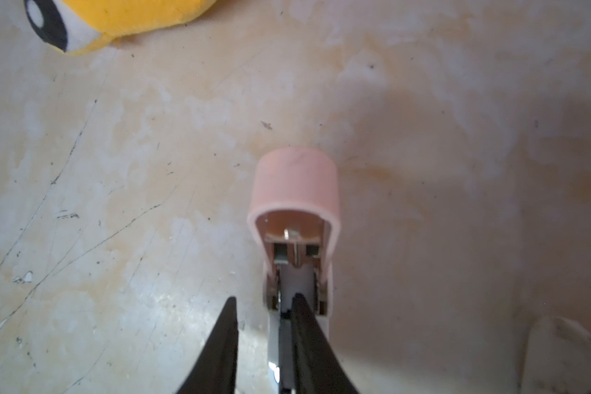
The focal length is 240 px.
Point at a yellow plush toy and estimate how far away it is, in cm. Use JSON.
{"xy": [84, 8], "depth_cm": 9.9}
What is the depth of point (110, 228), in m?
0.138
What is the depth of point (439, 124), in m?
0.109
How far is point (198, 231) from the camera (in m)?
0.128
